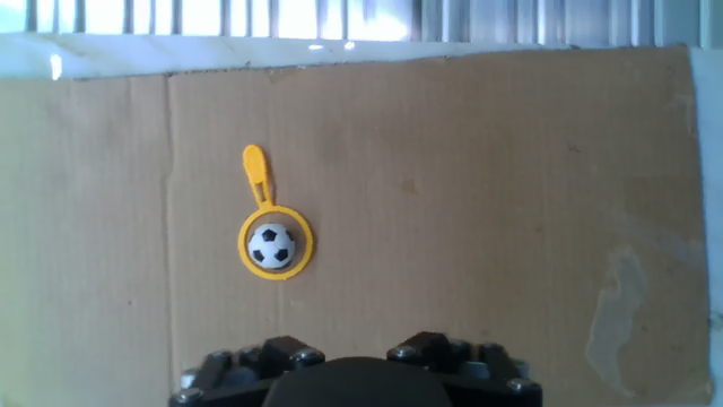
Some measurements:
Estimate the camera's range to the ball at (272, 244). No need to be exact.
38 cm

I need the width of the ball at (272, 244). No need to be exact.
3 cm

